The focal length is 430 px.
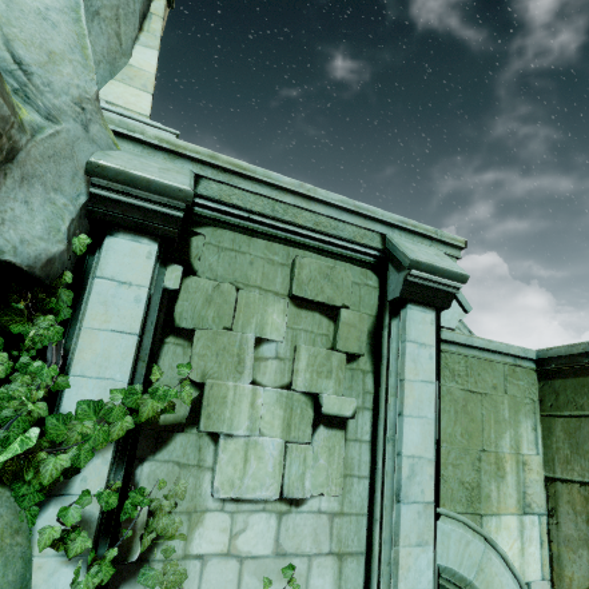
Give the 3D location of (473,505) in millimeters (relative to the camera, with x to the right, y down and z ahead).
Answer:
(2544, 2989, 5774)

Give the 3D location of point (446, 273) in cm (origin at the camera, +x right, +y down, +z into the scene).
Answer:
(194, -27, 527)

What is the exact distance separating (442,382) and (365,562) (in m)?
2.63

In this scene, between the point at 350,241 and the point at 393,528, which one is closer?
the point at 393,528

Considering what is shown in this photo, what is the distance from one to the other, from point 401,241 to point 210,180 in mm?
2512

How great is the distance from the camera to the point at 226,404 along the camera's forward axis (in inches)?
179

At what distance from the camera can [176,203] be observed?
424cm

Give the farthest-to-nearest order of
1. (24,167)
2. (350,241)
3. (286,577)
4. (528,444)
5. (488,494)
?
1. (528,444)
2. (488,494)
3. (350,241)
4. (286,577)
5. (24,167)

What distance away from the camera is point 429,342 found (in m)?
5.37

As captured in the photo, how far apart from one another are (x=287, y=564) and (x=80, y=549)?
2.05m

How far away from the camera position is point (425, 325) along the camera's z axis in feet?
17.8

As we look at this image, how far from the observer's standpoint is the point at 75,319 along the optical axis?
411 cm

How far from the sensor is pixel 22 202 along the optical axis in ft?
11.4

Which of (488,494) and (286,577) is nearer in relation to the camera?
(286,577)

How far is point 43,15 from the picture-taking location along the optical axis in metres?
3.97

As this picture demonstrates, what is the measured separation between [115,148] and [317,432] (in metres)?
3.69

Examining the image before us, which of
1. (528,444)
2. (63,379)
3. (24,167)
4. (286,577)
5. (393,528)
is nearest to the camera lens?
(24,167)

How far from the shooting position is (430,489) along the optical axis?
4840 millimetres

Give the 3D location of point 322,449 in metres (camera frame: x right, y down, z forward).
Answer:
(0.34, 1.79, 4.87)

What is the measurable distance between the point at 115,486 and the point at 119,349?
1.17 m

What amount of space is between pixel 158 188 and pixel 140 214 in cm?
31

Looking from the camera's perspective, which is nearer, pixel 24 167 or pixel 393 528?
pixel 24 167

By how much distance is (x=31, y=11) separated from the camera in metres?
3.89
